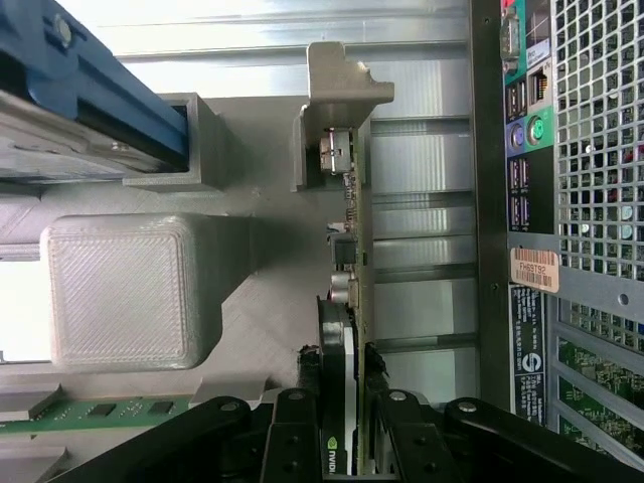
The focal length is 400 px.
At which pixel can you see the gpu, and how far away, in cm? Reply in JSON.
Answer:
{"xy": [349, 313], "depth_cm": 14.1}

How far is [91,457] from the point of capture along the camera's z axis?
0.690 ft

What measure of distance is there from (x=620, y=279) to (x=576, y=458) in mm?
78

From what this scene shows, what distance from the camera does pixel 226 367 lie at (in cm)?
21.1

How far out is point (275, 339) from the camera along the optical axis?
0.697ft

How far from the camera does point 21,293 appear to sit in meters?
0.188

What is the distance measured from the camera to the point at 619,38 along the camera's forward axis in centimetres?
12.6

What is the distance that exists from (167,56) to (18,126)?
5.46 inches

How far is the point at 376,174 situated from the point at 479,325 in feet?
0.319

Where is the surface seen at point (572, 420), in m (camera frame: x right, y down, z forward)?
(0.131, 0.091, 0.204)

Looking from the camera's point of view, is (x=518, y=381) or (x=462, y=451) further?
(x=518, y=381)

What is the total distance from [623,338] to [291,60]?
194 millimetres

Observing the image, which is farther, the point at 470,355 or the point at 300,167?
the point at 470,355

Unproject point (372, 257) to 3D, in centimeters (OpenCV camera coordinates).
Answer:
(2.8, 0.6, 21.6)

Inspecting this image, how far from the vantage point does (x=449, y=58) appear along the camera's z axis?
0.687 feet

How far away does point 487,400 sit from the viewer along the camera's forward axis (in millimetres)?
212

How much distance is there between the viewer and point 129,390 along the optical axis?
0.209 meters

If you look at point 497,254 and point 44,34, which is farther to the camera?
point 497,254
